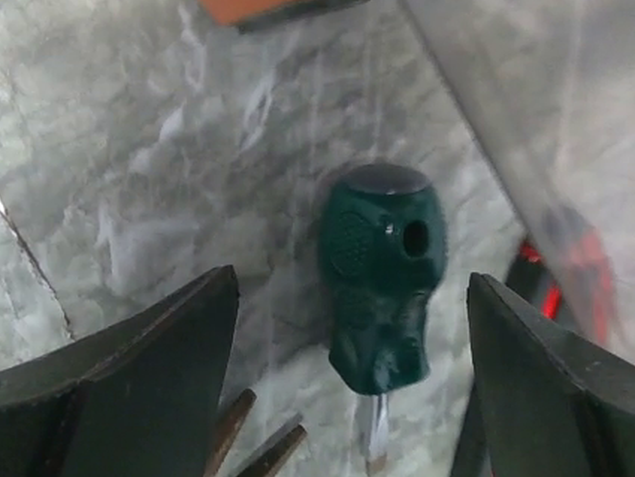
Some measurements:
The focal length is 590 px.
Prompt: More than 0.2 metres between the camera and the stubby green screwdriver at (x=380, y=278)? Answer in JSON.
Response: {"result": false}

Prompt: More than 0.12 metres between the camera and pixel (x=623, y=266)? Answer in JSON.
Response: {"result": true}

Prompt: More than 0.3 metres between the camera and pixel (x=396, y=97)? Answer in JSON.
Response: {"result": false}

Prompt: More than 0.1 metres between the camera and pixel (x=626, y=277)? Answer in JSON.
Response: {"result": true}

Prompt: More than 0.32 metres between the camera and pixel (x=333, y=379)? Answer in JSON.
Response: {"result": false}

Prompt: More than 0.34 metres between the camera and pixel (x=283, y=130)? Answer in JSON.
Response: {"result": false}

